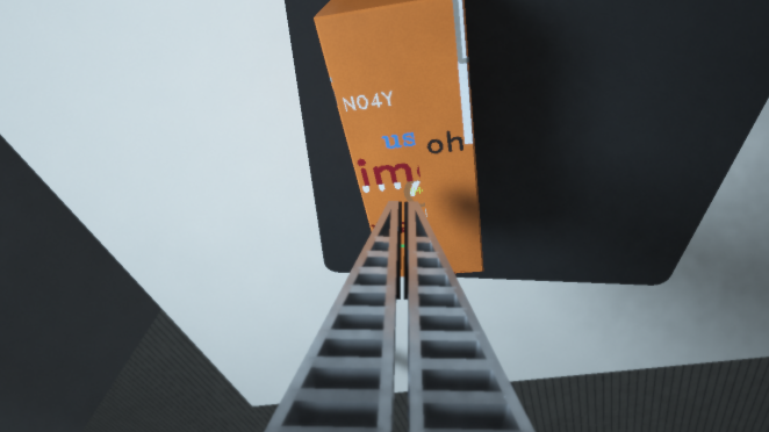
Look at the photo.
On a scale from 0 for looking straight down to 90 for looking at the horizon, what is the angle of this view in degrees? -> 40 deg
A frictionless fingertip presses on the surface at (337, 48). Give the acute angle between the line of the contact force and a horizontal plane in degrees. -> 90 deg
